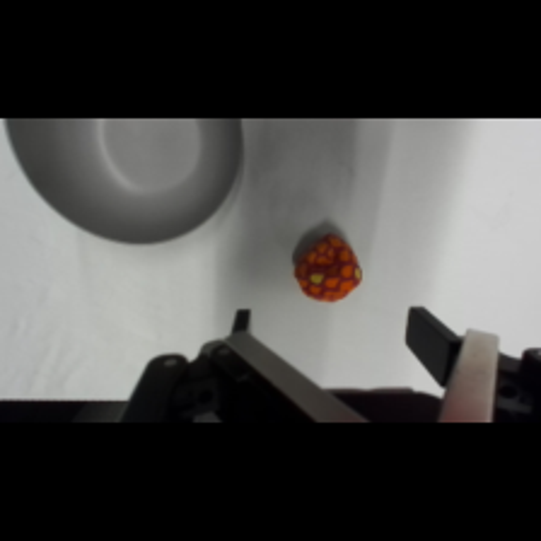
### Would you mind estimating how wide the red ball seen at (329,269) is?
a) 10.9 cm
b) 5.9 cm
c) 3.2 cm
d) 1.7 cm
b

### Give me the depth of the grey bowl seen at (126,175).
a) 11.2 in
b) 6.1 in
a

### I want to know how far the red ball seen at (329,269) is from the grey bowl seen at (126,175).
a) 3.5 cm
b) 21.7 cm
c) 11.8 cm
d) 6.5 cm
b

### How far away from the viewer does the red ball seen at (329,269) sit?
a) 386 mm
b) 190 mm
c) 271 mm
c

